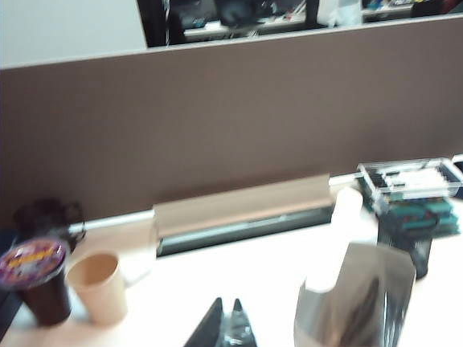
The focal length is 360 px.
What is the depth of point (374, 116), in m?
0.767
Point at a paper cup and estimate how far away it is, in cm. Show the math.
Pixel: (99, 272)
Endpoints: (89, 255), (105, 324)
Size in pixels = √((105 − 89)² + (324 − 255)²) = 71 px
Real size ≈ 10.3 cm
Distance = focal length × real size ÷ size in pixels = 360 × 10.3 ÷ 71 = 52.2 cm
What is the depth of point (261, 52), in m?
0.652
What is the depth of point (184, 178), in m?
0.741
